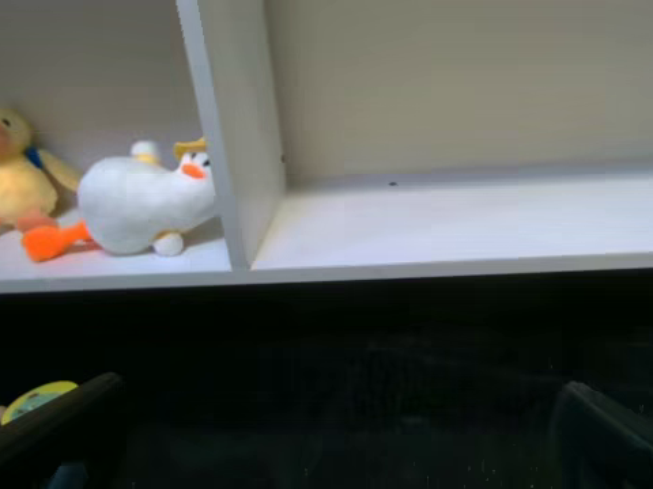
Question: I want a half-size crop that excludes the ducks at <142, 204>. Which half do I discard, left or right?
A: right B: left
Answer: B

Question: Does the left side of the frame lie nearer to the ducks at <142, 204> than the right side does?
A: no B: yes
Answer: B

